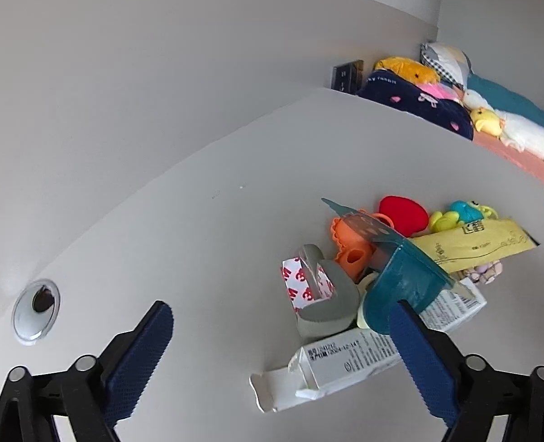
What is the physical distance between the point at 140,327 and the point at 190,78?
27.1 centimetres

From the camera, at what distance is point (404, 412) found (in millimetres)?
129

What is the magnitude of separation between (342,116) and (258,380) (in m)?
0.397

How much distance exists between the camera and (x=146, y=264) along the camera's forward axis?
0.692ft

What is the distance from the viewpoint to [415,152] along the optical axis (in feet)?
1.136

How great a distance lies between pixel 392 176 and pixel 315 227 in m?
0.132

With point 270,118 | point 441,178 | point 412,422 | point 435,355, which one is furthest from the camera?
point 270,118

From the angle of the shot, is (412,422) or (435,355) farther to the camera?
(412,422)

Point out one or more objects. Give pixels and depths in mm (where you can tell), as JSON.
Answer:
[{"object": "metal cable grommet", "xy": [36, 303]}, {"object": "white carton", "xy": [371, 348], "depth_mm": 138}, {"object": "grey tape roll", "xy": [321, 298]}, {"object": "white table", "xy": [199, 226], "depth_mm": 241}, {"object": "red ball", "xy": [402, 215], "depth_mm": 224}, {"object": "yellow packet", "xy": [475, 244], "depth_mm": 187}]

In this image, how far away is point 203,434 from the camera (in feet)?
0.406

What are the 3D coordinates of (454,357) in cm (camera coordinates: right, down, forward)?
(5.5, 4.1, 6.4)

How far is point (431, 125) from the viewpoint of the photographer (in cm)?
42.4

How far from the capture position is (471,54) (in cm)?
182.9

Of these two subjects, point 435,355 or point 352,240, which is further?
point 352,240

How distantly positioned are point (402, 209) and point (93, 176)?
0.938 ft

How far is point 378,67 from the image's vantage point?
70.3 centimetres

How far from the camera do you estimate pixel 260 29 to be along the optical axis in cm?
31.0

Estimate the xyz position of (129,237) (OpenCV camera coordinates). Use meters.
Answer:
(-0.130, 0.013, 0.231)
